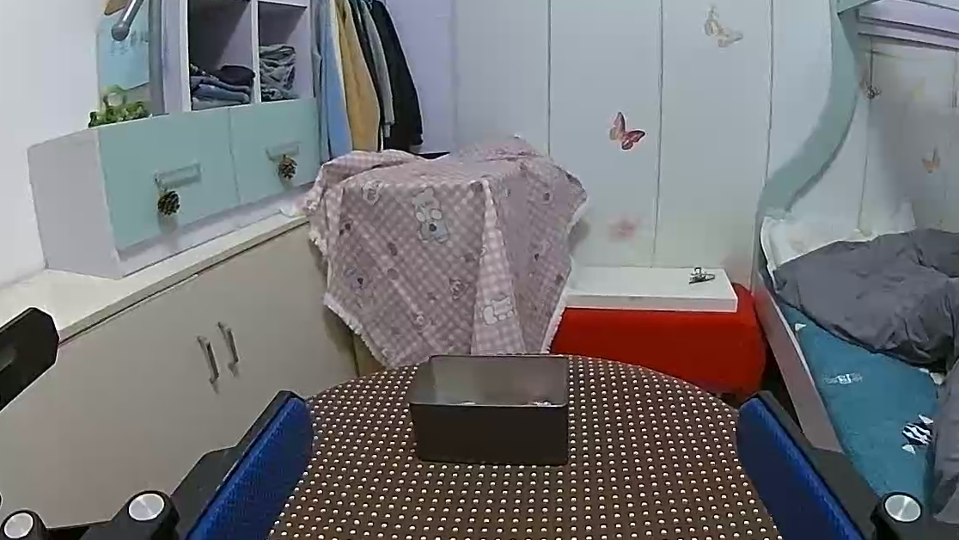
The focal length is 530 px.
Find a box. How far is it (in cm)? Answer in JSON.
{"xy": [473, 408], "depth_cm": 44.1}
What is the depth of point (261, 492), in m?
0.08
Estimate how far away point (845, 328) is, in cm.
117.8
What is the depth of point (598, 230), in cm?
191.8
